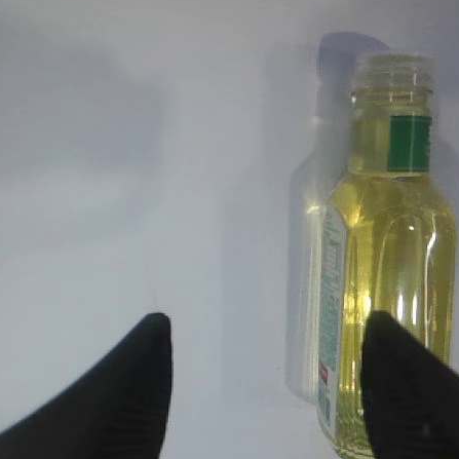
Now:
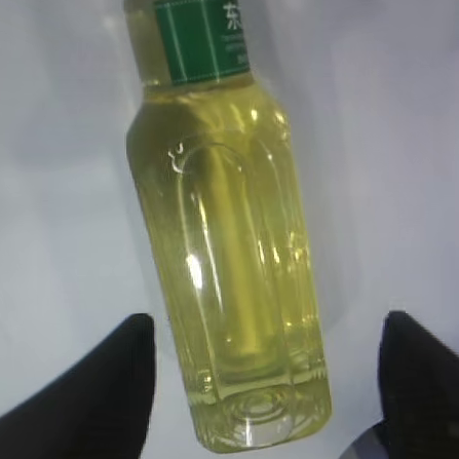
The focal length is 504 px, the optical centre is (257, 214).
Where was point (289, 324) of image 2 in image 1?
hidden
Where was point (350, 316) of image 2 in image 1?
hidden
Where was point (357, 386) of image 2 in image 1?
hidden
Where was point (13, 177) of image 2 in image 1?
[212, 216]
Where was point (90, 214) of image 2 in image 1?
[259, 255]
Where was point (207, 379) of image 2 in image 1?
[357, 396]
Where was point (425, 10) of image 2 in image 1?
out of view
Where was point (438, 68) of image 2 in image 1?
out of view
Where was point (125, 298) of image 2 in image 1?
[266, 329]
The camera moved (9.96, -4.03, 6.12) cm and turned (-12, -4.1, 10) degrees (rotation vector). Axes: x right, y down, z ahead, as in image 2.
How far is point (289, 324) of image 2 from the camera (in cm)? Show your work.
Match in image 1: hidden, so can't triangulate
Depth by eye ≈ 20.2 cm
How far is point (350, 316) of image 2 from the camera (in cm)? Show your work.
Match in image 1: hidden, so can't triangulate
Depth by eye ≈ 26.8 cm
